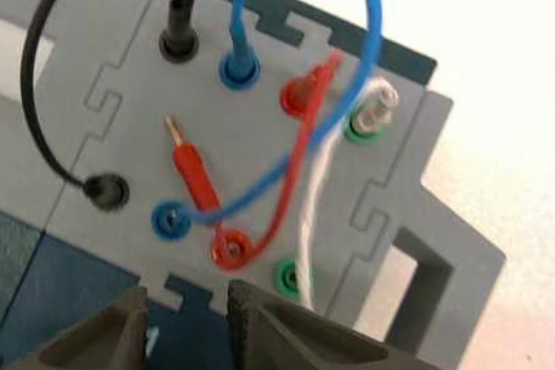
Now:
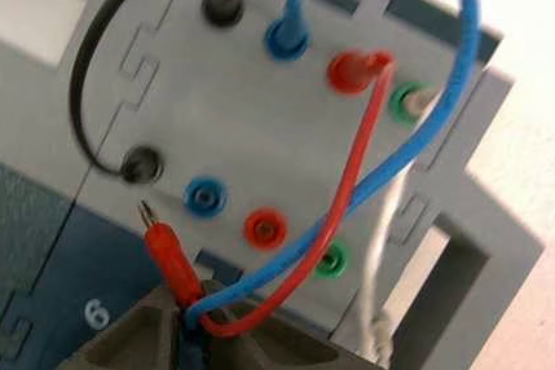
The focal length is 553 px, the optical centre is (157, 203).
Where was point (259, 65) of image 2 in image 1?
[217, 94]
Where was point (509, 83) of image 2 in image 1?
[449, 101]
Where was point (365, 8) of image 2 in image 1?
[309, 42]
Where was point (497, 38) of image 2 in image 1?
[431, 63]
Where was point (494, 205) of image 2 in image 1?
[452, 217]
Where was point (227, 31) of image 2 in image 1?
[185, 64]
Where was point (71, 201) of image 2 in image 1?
[41, 232]
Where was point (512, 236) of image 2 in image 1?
[473, 245]
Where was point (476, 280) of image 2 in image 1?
[444, 292]
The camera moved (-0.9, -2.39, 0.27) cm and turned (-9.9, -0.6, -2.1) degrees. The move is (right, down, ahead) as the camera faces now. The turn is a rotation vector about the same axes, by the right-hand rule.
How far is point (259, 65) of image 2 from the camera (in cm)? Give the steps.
Same point in image 1: (217, 94)
Lens distortion: small
Without the rotation = (217, 94) rotated by (9.9, 0.6, 2.1) degrees = (232, -7)
Parallax in y = -7 - 65 = -72 px
Pixels from centre = -7 - 203 = -210 px
Depth = (focal length * move down - pixels from centre * move ahead) / parallax = (553 * (-2.39) - (-210) * 0.27) / (-72) = (-1321.67 - (-56.7)) / (-72) = -1264.97 / (-72) = 17.6 cm
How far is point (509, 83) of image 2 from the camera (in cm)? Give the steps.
Same point in image 1: (449, 101)
Lens distortion: small
Without the rotation = (449, 101) rotated by (9.9, 0.6, 2.1) degrees = (476, 9)
Parallax in y = 9 - 83 = -74 px
Pixels from centre = 9 - 203 = -194 px
Depth = (focal length * move down - pixels from centre * move ahead) / parallax = (553 * (-2.39) - (-194) * 0.27) / (-74) = (-1321.67 - (-52.38)) / (-74) = -1269.29 / (-74) = 17.2 cm
